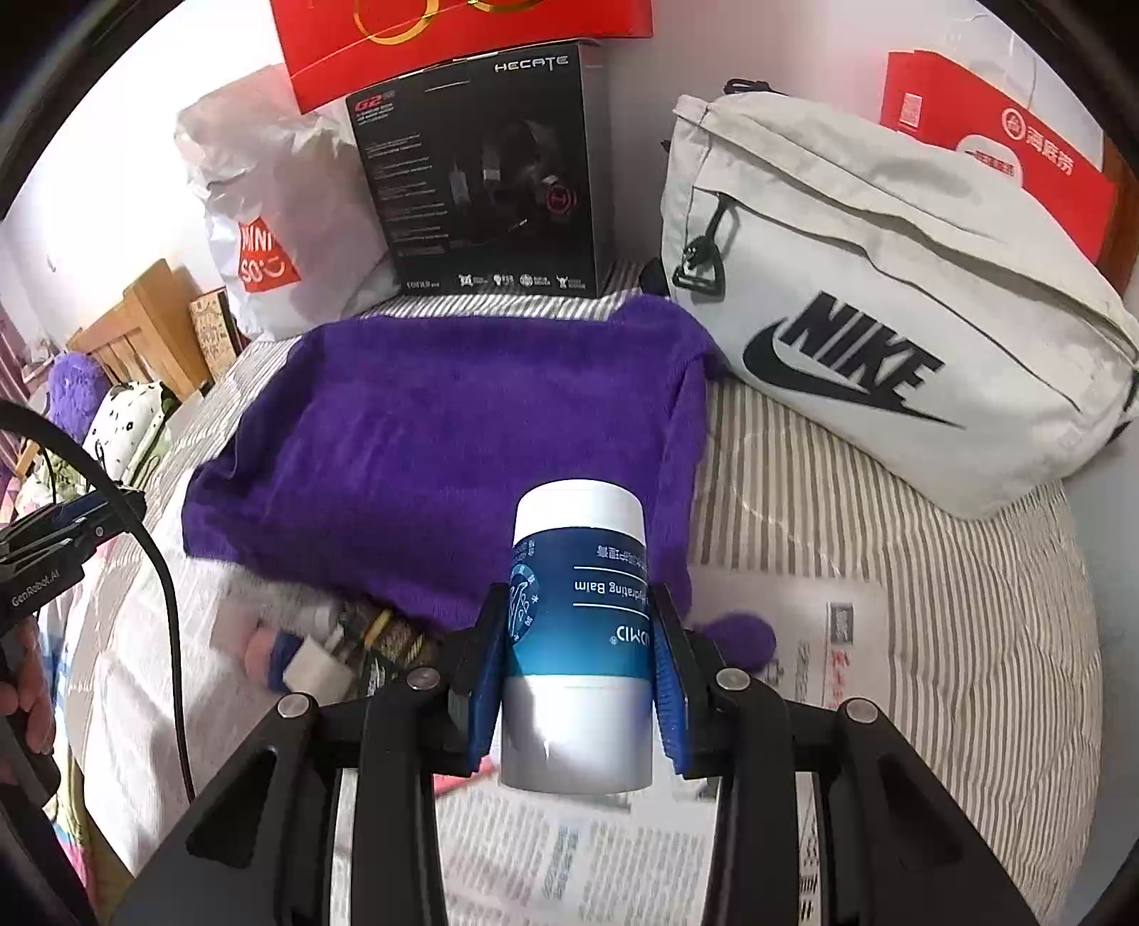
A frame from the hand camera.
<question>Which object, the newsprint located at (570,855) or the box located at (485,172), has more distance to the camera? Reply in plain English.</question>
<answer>Between the newsprint located at (570,855) and the box located at (485,172), the one lying at greater depth is the box.</answer>
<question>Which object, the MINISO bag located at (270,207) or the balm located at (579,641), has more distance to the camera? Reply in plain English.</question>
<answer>Between the MINISO bag located at (270,207) and the balm located at (579,641), the one lying at greater depth is the MINISO bag.</answer>
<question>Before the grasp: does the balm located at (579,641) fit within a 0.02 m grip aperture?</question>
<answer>no</answer>
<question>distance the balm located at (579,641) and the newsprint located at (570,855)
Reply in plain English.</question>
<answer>In the real scene, the balm located at (579,641) and the newsprint located at (570,855) are separated by 0.134 m, point to point.</answer>
